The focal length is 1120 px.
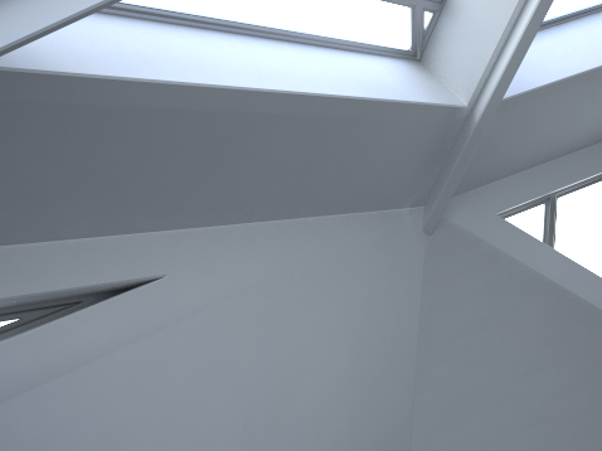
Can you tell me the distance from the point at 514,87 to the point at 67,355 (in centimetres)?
834

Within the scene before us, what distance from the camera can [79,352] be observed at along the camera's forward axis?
10907mm

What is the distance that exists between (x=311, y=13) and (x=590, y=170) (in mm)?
7009

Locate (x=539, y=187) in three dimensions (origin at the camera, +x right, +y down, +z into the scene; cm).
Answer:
(390, -64, 1810)

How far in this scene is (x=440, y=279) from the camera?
1730 centimetres

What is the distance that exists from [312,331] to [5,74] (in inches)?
253

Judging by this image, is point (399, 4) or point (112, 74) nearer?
point (112, 74)

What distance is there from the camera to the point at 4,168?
32.1 feet

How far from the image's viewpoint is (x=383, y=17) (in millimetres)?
14663

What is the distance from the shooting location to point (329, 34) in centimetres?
1407

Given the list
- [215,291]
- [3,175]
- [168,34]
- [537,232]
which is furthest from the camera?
[537,232]

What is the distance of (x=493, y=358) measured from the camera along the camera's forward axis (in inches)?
680

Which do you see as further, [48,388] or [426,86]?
[426,86]

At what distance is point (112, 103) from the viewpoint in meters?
10.2

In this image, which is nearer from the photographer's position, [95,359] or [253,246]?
[95,359]

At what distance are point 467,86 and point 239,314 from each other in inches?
194

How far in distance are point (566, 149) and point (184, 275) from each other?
8265 millimetres

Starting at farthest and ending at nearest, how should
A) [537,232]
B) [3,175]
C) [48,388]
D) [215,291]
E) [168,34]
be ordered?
[537,232] → [215,291] → [168,34] → [48,388] → [3,175]

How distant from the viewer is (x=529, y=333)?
17.5 m

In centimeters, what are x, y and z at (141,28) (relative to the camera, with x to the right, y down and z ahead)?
(-150, -187, 1114)

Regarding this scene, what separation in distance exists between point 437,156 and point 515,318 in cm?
311

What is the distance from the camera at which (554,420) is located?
1736 centimetres

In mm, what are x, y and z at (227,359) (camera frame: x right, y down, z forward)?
(-834, 1530, 12827)
